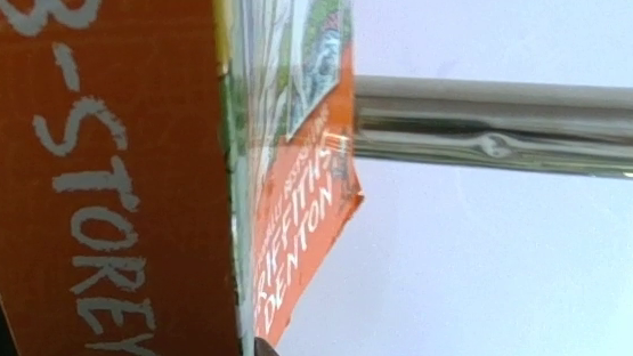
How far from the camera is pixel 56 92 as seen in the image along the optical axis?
5.9 cm

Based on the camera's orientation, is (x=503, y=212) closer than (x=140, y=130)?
No

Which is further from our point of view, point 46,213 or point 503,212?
point 503,212

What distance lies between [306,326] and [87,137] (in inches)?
34.85

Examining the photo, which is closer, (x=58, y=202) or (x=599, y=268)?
(x=58, y=202)

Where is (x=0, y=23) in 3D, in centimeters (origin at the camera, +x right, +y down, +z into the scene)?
(-2.4, -1.2, 5.5)

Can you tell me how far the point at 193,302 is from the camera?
71 millimetres

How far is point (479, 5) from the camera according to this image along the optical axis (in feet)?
2.760

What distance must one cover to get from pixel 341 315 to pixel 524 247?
222 millimetres

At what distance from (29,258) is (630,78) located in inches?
33.36

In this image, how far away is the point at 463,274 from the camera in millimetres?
893

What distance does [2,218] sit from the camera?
6.4 cm

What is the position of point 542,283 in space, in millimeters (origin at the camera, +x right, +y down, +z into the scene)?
(248, 121, 883)

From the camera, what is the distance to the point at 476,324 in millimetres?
902

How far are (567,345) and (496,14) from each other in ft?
1.242

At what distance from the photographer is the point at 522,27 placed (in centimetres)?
84.1

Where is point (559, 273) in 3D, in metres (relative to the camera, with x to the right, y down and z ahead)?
(0.265, 0.109, 0.879)

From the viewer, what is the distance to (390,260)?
900 millimetres

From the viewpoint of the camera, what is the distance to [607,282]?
87.4cm
